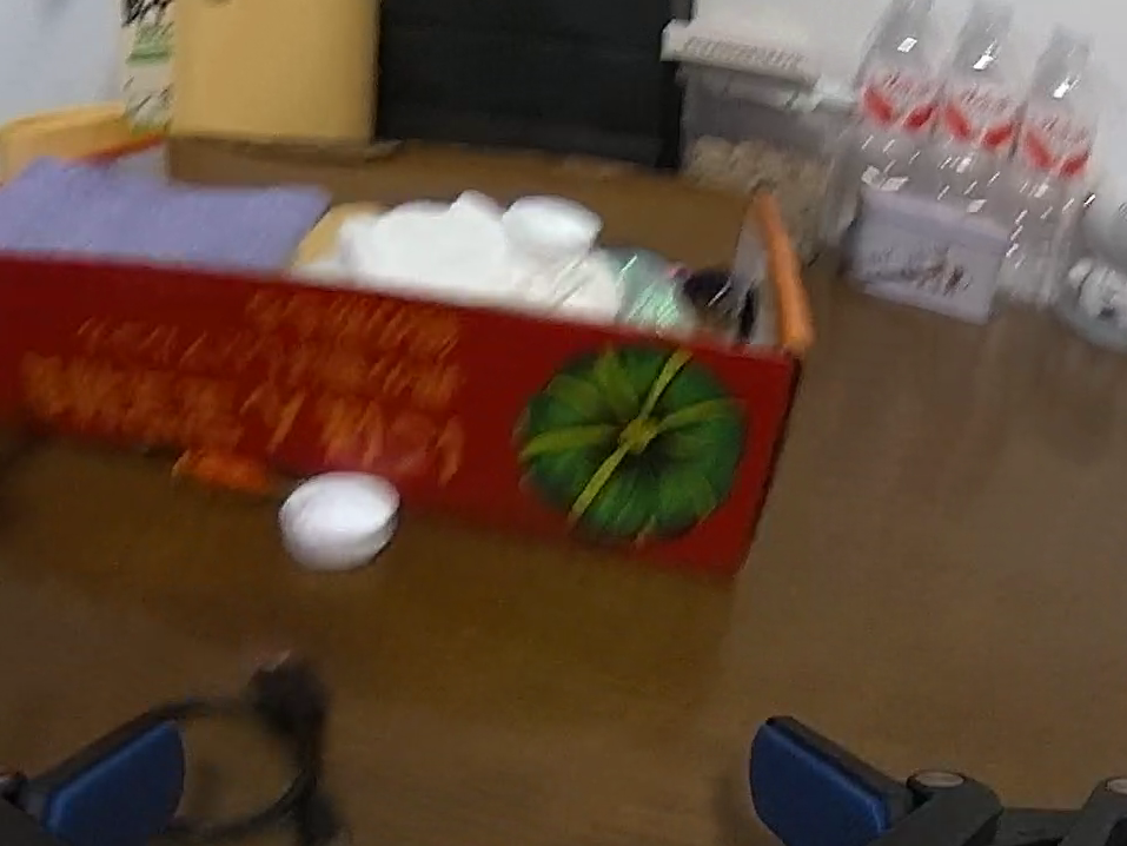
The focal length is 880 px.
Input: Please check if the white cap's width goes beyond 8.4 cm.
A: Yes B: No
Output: B
